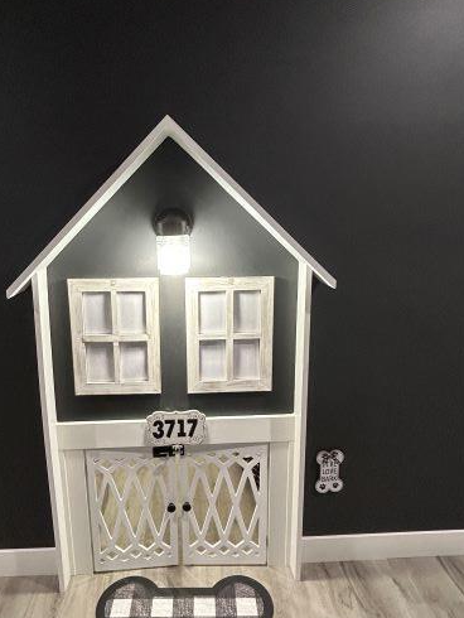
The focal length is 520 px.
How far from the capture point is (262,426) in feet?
6.14

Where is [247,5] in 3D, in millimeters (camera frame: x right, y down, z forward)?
(43, -925, 1604)

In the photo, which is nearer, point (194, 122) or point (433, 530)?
point (194, 122)

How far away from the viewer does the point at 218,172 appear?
1.51 meters

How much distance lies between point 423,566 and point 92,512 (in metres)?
1.30

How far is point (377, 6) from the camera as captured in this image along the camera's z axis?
1.66m

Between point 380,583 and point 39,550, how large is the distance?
1.30 m

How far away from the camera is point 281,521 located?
1.96 m

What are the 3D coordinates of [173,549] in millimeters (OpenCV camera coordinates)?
(-226, 909, 1927)

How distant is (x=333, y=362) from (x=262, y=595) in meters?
0.88

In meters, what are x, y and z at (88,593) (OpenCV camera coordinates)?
(-0.53, 1.04, 1.84)

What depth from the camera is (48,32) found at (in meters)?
1.55

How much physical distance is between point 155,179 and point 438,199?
0.96 m

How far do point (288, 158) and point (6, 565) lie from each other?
6.02 ft

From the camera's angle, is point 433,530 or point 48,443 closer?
point 48,443

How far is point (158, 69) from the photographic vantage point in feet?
5.29

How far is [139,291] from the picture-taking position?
1.72 m

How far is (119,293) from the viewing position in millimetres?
1716

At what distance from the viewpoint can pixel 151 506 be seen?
2.24 metres

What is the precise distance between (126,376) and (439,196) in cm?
124

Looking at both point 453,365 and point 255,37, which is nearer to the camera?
point 255,37
